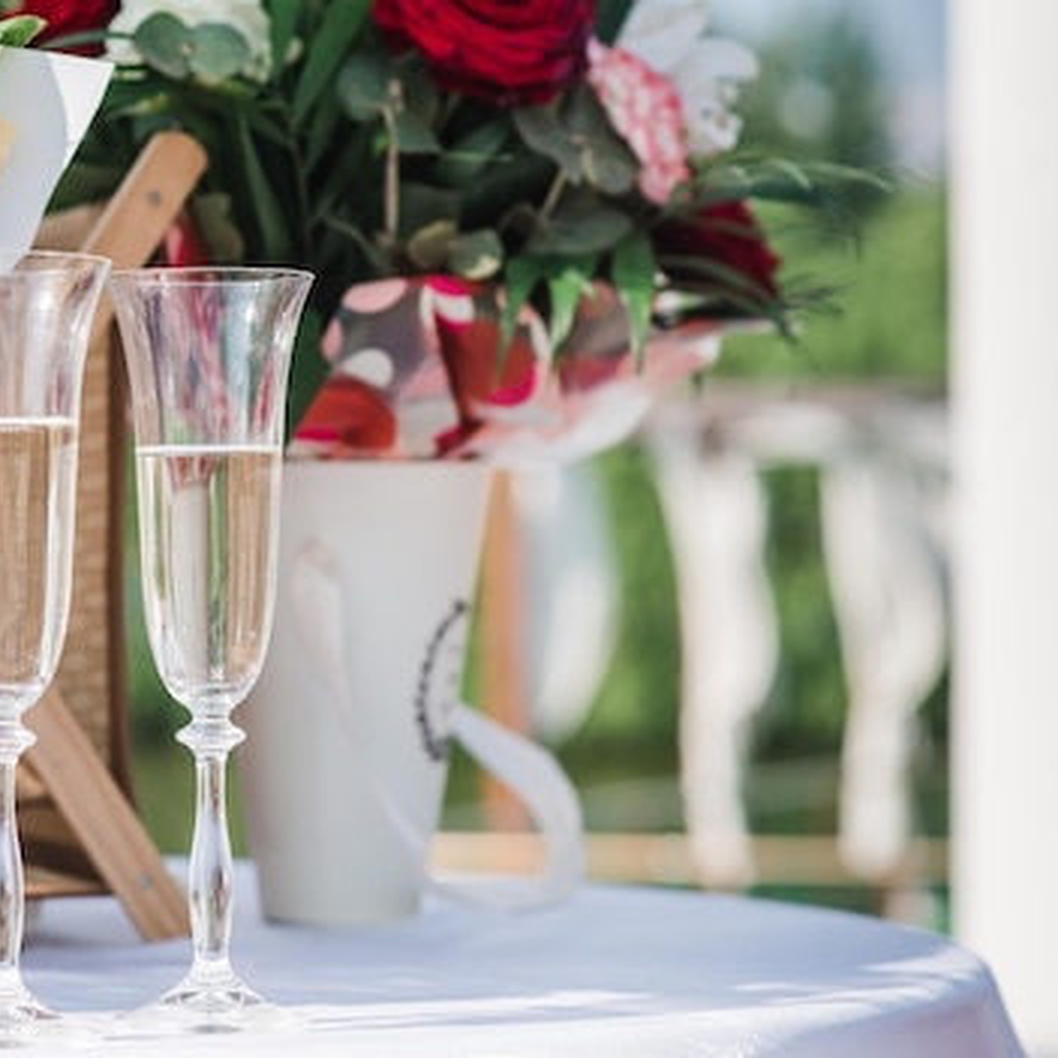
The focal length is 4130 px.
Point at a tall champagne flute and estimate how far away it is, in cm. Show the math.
Position in the image: (1, 548)
Edges: (1, 253), (1, 1041)
Apparent size = 1041 − 253 = 788 px
Real size ≈ 24.2 cm
Distance = focal length × real size / apparent size = 4130 × 24.2 / 788 = 126.8 cm
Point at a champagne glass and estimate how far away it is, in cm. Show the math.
Position in the image: (208, 557)
Edges: (208, 269), (208, 1026)
Apparent size = 1026 − 269 = 757 px
Real size ≈ 23.8 cm
Distance = focal length × real size / apparent size = 4130 × 23.8 / 757 = 129.8 cm
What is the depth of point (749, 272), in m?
1.677
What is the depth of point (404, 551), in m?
1.657
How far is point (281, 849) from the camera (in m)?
1.666
